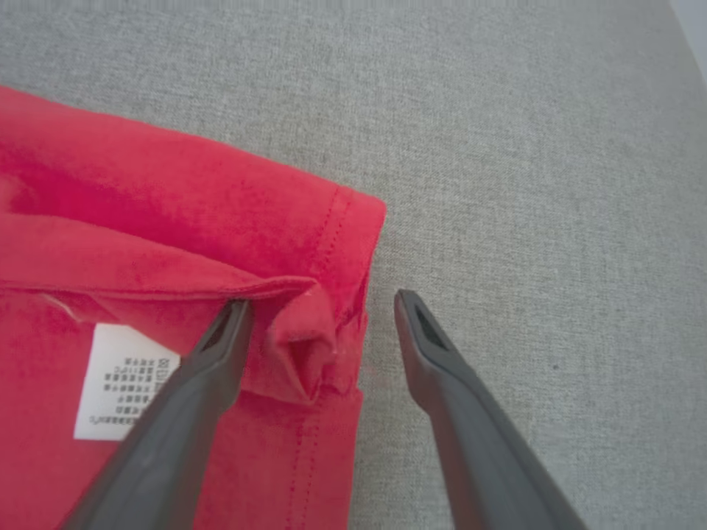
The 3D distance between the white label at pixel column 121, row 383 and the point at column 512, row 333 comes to 138 mm.
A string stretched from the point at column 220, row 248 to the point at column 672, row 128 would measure 261 mm.
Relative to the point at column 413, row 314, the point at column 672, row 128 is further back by 115 mm.
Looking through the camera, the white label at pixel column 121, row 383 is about 98 mm away.
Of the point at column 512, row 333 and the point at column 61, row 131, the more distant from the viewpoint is the point at column 512, row 333.
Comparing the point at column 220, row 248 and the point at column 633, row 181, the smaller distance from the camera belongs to the point at column 220, row 248.
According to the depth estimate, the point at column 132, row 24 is 141 mm from the camera.
